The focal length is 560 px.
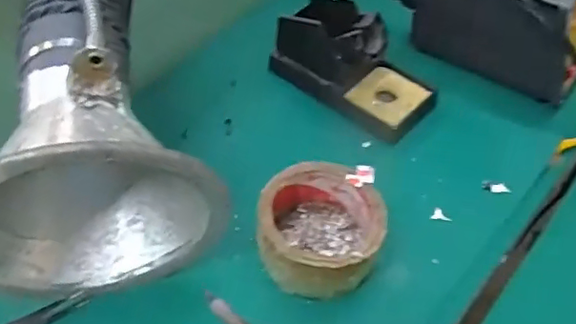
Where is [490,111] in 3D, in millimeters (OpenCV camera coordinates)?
(184, -46, 523)

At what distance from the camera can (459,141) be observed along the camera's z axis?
50.1 cm

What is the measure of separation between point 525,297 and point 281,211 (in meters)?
0.220

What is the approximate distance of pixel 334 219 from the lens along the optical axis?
0.444 meters

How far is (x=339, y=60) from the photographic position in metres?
0.506

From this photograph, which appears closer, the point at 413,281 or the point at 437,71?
the point at 413,281

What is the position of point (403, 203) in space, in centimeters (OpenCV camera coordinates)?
(9.4, 3.4, 46.3)

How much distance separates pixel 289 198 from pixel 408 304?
116 millimetres

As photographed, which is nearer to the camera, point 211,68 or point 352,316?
point 352,316

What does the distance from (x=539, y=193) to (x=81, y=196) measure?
35.7 cm

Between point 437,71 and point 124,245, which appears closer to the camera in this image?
point 124,245

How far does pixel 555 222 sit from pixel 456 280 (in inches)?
5.37

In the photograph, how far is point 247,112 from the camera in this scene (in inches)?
20.68

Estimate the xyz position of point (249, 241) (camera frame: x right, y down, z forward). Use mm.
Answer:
(-30, 61, 432)

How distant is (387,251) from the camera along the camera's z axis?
0.433m

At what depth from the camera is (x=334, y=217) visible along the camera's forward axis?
446 millimetres

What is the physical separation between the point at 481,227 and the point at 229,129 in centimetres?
22.8

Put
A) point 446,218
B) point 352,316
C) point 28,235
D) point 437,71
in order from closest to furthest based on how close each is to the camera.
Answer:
1. point 28,235
2. point 352,316
3. point 446,218
4. point 437,71

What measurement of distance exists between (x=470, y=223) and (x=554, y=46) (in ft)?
0.557

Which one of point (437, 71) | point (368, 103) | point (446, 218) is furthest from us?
point (437, 71)

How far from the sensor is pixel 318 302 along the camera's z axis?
40.6cm

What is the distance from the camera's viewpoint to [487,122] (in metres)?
0.514

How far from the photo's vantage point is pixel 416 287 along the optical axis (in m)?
0.415
